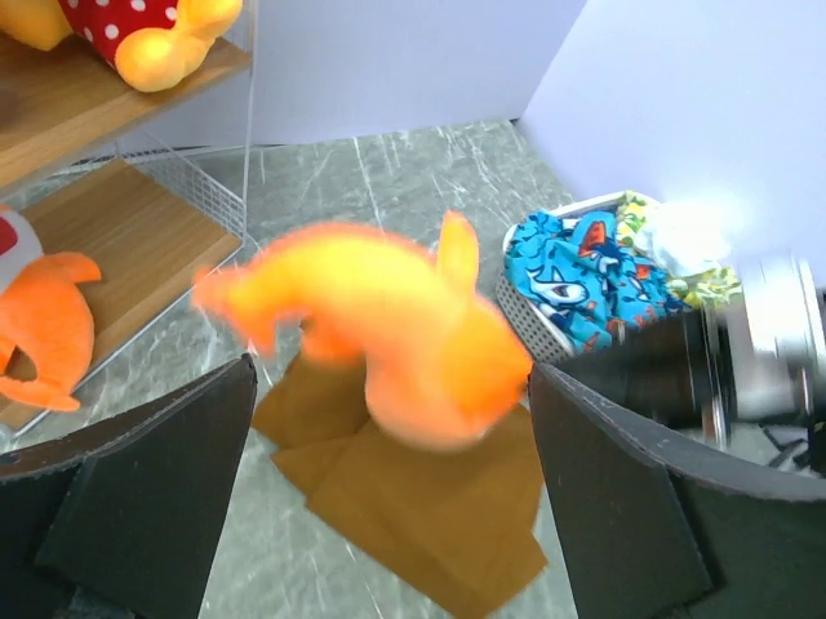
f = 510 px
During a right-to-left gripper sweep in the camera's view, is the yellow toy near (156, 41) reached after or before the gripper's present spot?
after
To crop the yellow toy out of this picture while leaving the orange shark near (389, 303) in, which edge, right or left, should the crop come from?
left
